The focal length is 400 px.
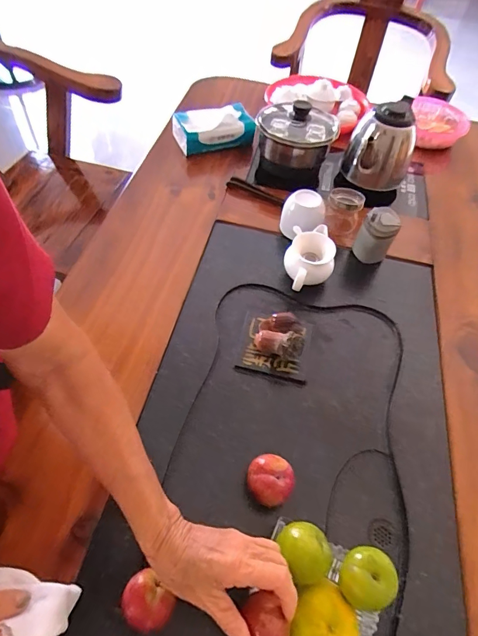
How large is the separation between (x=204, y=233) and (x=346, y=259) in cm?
26.0

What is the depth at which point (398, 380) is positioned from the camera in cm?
59.0

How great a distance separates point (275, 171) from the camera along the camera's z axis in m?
0.832

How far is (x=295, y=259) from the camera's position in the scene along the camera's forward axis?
0.636m

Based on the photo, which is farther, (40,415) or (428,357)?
(428,357)

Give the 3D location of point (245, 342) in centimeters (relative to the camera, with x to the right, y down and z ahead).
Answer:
(0.9, 3.6, 59.3)

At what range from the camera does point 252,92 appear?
1.094m

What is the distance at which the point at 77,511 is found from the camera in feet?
1.479

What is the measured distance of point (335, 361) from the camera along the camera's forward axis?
0.602m

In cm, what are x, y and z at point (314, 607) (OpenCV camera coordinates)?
(6.9, 26.7, 37.1)

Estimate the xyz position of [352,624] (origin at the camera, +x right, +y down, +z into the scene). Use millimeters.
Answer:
(103, 280, 367)

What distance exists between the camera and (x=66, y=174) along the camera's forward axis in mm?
1349

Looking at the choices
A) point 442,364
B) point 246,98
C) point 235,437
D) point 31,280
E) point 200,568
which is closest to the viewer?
point 31,280

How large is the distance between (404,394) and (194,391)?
0.299 metres

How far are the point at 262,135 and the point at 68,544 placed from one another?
29.11 inches

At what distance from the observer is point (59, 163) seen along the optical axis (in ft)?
4.358

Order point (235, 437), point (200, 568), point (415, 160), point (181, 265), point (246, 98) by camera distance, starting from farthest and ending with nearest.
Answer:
point (246, 98) > point (415, 160) > point (181, 265) > point (235, 437) > point (200, 568)

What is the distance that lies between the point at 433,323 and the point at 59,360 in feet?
1.774

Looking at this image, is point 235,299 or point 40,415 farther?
point 235,299

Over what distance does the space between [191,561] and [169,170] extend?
71.3 cm

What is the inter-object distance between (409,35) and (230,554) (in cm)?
188.3

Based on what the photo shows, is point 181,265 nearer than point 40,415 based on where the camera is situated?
No

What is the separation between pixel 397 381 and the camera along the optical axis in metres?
0.591
